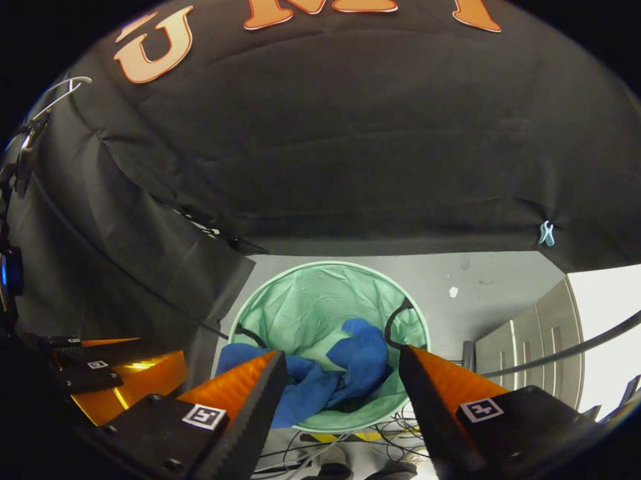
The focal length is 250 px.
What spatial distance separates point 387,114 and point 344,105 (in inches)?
4.62

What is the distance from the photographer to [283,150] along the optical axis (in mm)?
671

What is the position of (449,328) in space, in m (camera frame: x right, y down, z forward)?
(0.491, 0.380, 0.765)

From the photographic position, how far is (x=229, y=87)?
1.538 ft

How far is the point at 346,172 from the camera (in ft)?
2.377

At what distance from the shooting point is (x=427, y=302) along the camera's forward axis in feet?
2.814

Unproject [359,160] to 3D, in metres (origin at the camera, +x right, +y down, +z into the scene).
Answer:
(0.113, -0.272, 0.679)

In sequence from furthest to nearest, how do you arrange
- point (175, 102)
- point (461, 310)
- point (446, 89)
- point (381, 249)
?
point (381, 249)
point (461, 310)
point (175, 102)
point (446, 89)

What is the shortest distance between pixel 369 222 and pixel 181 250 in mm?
774

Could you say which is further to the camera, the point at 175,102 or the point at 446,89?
the point at 175,102

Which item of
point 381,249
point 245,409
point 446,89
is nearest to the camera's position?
point 245,409

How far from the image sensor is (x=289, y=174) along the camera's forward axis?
748 millimetres

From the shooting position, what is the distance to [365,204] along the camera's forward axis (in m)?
0.830

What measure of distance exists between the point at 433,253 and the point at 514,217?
41.2 centimetres

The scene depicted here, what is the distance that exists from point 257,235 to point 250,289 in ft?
0.913

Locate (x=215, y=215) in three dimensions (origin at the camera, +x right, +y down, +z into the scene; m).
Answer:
(-0.414, -0.114, 0.880)

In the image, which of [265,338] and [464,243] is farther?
[464,243]

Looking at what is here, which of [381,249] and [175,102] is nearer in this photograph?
[175,102]

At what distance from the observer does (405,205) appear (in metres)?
0.809

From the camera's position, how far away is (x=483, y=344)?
0.588 metres

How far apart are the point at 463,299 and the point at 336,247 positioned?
61.1cm

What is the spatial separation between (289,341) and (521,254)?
40.77 inches

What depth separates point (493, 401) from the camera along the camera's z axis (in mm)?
52
